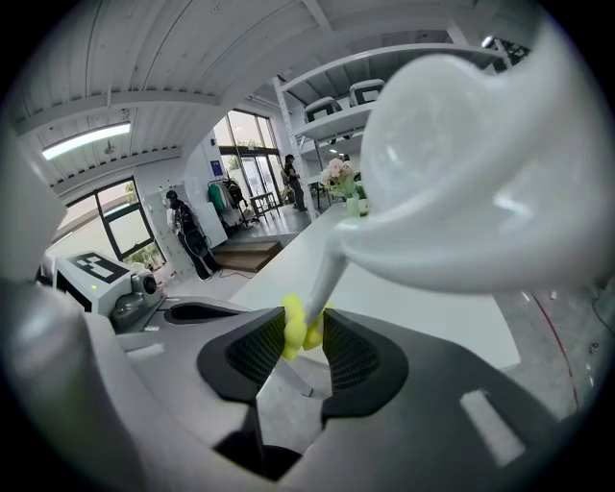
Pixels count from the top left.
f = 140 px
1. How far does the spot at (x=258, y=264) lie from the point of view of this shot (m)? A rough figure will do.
It's about 2.07 metres away.
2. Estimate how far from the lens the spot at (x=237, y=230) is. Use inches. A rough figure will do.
149 inches, roughly.
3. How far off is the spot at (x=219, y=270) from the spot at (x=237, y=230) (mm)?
Around 1625 millimetres.
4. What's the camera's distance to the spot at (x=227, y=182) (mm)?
It's 3405 millimetres away.
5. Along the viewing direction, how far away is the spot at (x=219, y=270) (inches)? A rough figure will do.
The depth is 96 inches.
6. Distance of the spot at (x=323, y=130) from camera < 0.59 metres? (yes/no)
No.
